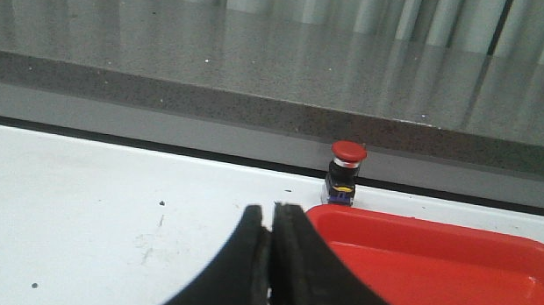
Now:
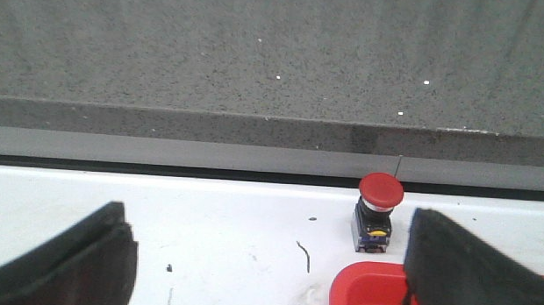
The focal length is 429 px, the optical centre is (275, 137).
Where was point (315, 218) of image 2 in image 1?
[290, 191]
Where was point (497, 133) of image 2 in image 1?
[439, 127]
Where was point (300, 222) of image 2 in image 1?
[277, 191]
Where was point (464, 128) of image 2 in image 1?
[414, 121]
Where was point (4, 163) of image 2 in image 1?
[16, 124]
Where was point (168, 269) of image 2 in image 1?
[161, 203]
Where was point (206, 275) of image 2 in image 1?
[194, 211]
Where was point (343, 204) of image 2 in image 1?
[314, 185]
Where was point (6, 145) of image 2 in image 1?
[24, 106]
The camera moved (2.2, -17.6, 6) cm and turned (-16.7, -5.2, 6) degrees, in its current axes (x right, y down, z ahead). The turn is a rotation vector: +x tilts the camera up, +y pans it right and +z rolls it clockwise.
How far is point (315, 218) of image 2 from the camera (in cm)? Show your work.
In image 1: (290, 191)
Lens distortion: small
Corrected for the turn = (290, 191) rotated by (16.7, 5.2, -6) degrees = (329, 61)
Disparity in y = 61 − 218 = -157 px
Pixels from centre = 61 − 137 = -76 px
Depth = (focal length × move down − pixels from centre × move ahead) / disparity = (429 × (-17.6) − (-76) × 6) / (-157) = (-7550.4 − (-456)) / (-157) = -7094.4 / (-157) = 45.2 cm
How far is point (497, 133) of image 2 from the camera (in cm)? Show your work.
In image 1: (439, 127)
Lens distortion: small
Corrected for the turn = (439, 127) rotated by (16.7, 5.2, -6) degrees = (488, -27)
Disparity in y = -27 − 133 = -160 px
Pixels from centre = -27 − 137 = -164 px
Depth = (focal length × move down − pixels from centre × move ahead) / disparity = (429 × (-17.6) − (-164) × 6) / (-160) = (-7550.4 − (-984)) / (-160) = -6566.4 / (-160) = 41.0 cm
